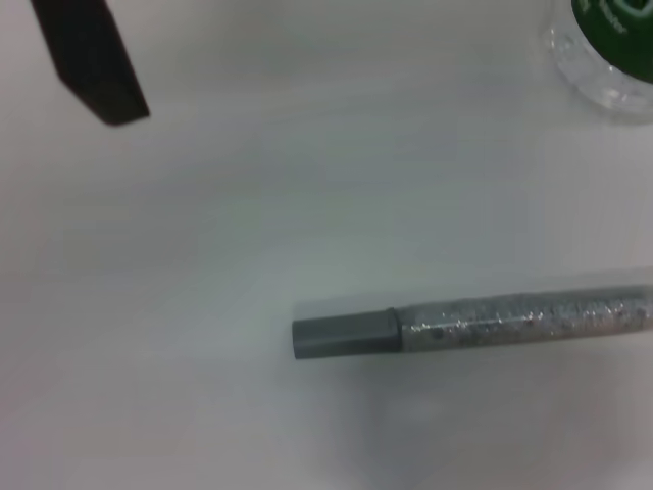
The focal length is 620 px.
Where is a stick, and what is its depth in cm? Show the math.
Pixel: (480, 322)
Opposite edges: (471, 299), (475, 346)
Size in pixels = sqrt((475 - 471)^2 + (346 - 299)^2) = 47 px
True size ≈ 1.5 cm
Depth = focal length * true size / size in pixels = 620 * 1.5 / 47 = 19.8 cm
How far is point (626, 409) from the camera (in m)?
0.192
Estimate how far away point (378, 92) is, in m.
0.212
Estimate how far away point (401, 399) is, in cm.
19.1
